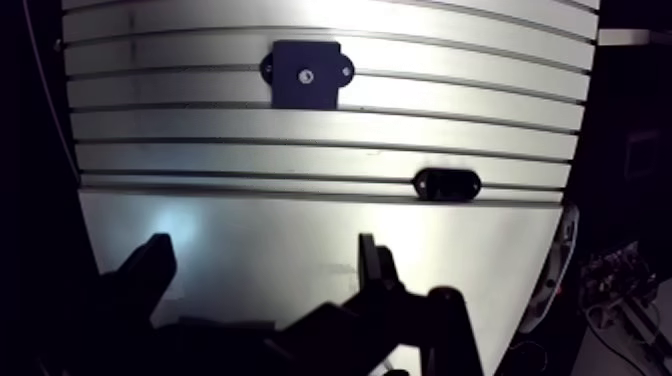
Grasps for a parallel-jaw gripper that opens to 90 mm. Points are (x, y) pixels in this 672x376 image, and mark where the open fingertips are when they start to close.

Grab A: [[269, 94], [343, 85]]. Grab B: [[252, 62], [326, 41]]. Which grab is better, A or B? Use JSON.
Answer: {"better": "A", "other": "finger_hits_object"}

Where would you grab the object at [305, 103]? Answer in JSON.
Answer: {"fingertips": [[268, 72], [346, 73]]}

